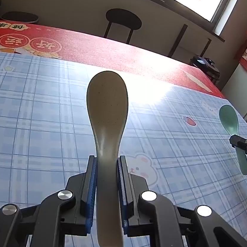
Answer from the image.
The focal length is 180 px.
Which one is deeper in the image, the teal spoon at (230, 120) or the beige spoon at (107, 105)? the teal spoon
How far away from the viewer does the blue checked cloth at (35, 105) sit (inches)? Roughly is fine. 8in
Work out whether the red table cover at (78, 41) or the black stool at (122, 19) is the more distant one. the black stool
How far is the spot at pixel (183, 46) beyond the spot at pixel (56, 70) as seen from the camera (inches)? Roughly is fine. 45in
Can you estimate how far the teal spoon at (230, 120) is from the black stool at (122, 19) (inches)? Roughly is fine. 40in
quick q: the spot at pixel (81, 119) under 4in from the cam? Write 1 for yes and 0 for no. 0
Would you say the spot at pixel (203, 81) lies more than 40in from where the camera is? Write 1 for yes and 0 for no. 0
From where the camera stands, is the spot at pixel (104, 205) or the spot at pixel (103, 86) closer? the spot at pixel (104, 205)
